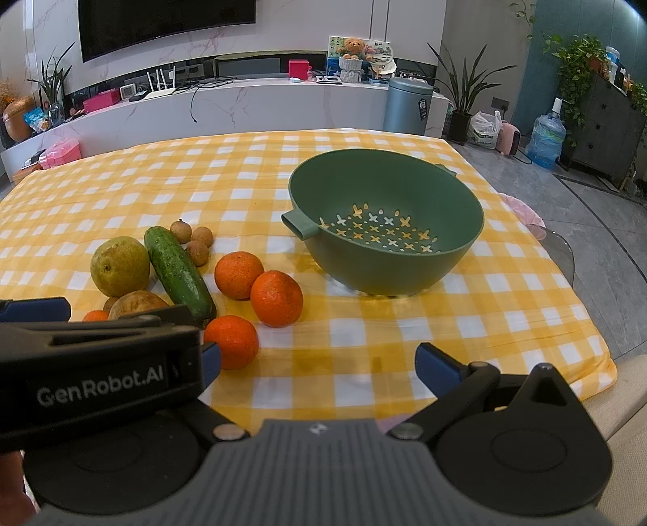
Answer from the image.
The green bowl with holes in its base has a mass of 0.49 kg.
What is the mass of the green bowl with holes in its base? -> Its mass is 0.49 kg.
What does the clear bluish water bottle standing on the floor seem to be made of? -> Clear plastic
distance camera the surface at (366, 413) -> 204 millimeters.
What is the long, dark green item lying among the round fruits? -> A cucumber
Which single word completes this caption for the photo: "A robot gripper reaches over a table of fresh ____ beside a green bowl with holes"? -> Produce
